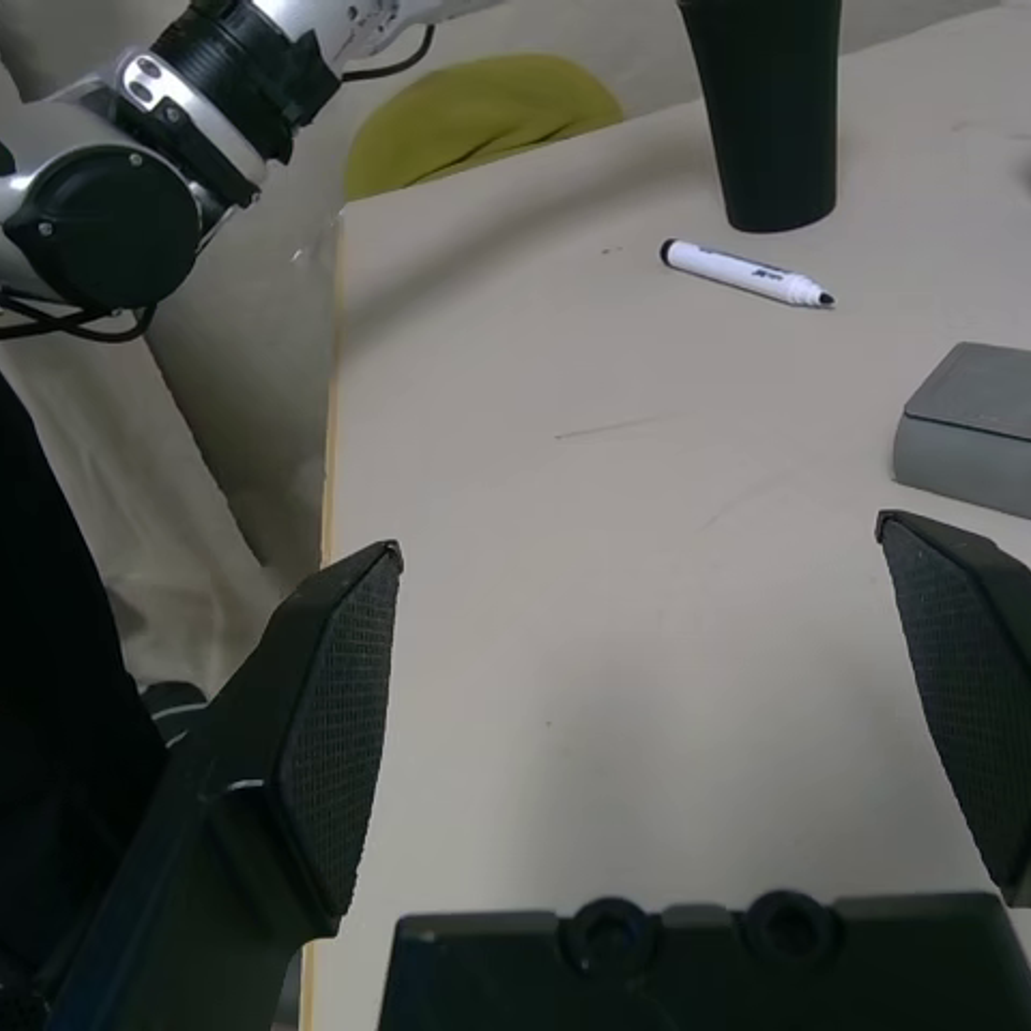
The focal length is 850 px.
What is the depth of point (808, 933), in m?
0.06
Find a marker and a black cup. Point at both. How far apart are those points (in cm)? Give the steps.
Marker: pixel (767, 280), depth: about 41.3 cm
Black cup: pixel (767, 54), depth: about 41.3 cm
Gap in the image plane: about 11.3 cm
Depth gap = 41.3 - 41.3 = 0.0 cm
Straight-line distance = sqrt(gap in the image plane^2 + depth gap^2) = sqrt(11.3^2 + 0.0^2) = 11.3 cm
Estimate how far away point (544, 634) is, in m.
0.28
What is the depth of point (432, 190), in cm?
69.1
